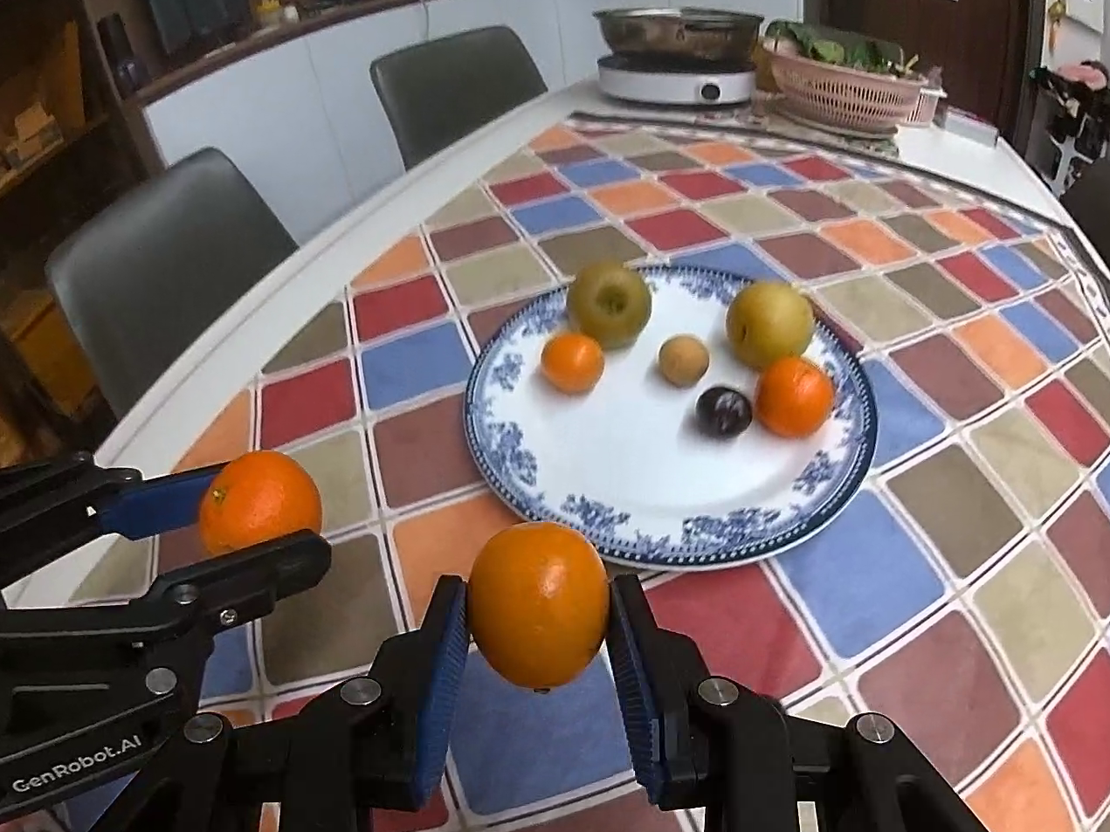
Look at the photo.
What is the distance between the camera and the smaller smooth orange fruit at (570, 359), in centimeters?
Close to 27.6 centimeters.
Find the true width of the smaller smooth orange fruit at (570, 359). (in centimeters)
Maybe 3.3 centimeters.
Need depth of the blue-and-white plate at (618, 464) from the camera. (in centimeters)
Roughly 25.6 centimeters from the viewpoint.
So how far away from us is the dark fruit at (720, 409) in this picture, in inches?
9.7 inches from the camera.
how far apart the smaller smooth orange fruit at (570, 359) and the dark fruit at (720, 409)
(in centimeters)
Approximately 8.1 centimeters.
